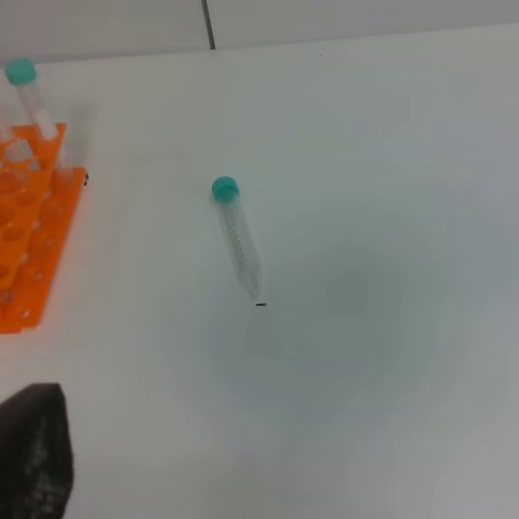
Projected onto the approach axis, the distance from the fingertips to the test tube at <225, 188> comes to 424 mm.
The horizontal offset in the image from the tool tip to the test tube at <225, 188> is 60 mm left.
